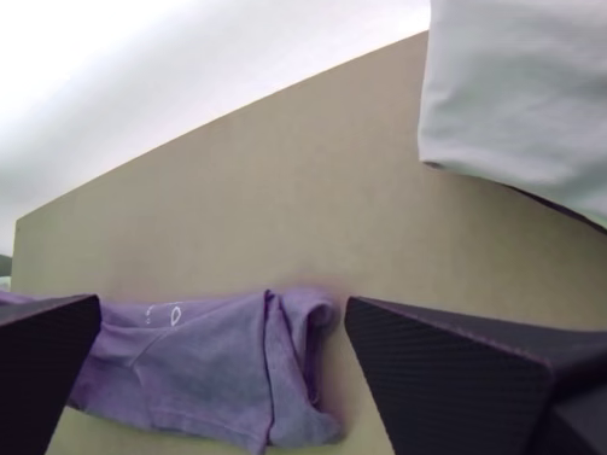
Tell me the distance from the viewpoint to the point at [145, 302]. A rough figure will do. Close to 20 inches.
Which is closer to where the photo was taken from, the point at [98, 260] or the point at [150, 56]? The point at [150, 56] is closer.
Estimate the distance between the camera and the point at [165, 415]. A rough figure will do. 17 inches.
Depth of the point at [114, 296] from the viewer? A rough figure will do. Its depth is about 21 inches.
